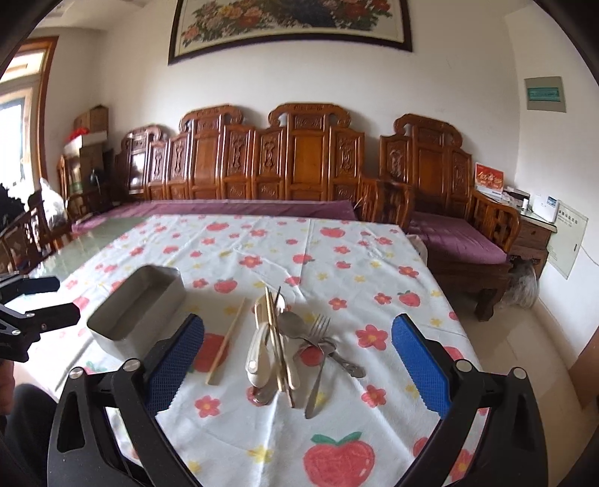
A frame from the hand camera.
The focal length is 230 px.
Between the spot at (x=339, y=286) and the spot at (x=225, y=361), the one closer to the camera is the spot at (x=225, y=361).
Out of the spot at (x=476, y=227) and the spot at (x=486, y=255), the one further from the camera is the spot at (x=476, y=227).
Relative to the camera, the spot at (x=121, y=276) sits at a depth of 18.5 in.
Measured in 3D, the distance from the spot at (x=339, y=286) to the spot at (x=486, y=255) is 33.6 in.
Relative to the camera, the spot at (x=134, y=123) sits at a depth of 55.3 in.
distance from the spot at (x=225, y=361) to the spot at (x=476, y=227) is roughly 60.9 in
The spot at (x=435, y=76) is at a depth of 40.5 in.
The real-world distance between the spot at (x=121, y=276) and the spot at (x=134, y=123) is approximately 71.1 in.
